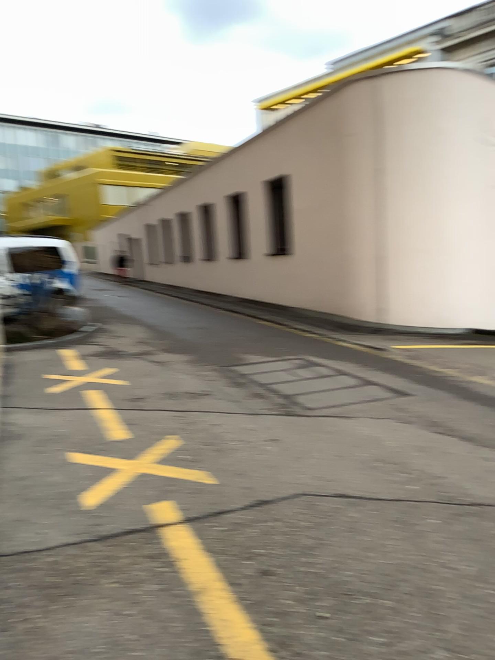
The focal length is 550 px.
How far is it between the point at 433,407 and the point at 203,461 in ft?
7.45

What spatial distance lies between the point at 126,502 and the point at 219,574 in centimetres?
94

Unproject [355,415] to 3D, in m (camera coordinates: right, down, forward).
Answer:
(0.96, 0.81, 4.81)

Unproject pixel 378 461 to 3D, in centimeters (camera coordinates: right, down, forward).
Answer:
(92, 96, 379)

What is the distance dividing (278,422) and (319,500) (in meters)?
1.45

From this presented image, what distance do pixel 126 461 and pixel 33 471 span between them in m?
0.62

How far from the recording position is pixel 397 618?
219 cm

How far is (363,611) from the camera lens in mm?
2242

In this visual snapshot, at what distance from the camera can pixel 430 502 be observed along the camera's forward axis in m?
3.17

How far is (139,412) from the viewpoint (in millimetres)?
4996

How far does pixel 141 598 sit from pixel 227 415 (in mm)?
2601

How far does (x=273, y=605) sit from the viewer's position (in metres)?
2.29

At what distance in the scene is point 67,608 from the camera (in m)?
2.28

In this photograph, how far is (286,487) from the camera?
3430 millimetres

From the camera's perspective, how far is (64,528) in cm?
296

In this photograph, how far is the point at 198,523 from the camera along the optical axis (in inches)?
118

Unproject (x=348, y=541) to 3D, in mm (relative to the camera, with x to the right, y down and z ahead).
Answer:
(518, 1114, 2779)
